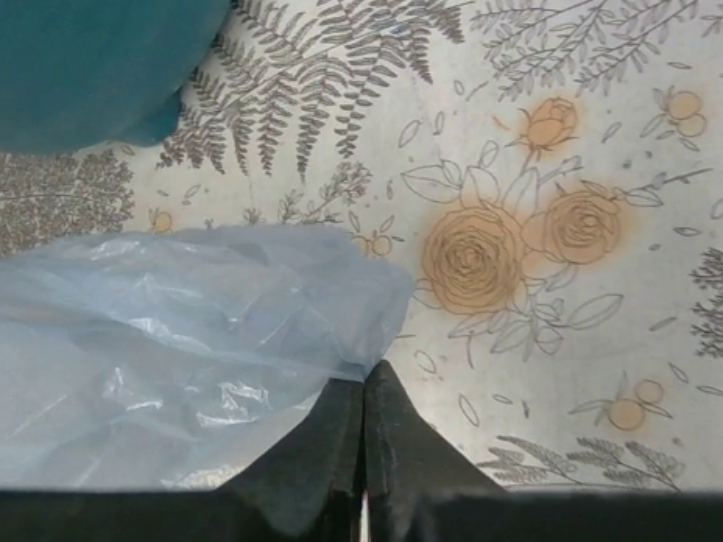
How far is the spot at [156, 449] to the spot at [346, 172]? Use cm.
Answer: 13.8 cm
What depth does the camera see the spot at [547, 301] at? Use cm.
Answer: 24.2 cm
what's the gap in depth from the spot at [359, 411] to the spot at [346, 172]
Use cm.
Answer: 17.2 cm
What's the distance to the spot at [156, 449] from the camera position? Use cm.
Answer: 19.6 cm
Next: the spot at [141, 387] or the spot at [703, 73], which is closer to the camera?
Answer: the spot at [141, 387]
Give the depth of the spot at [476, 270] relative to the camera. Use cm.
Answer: 25.4 cm
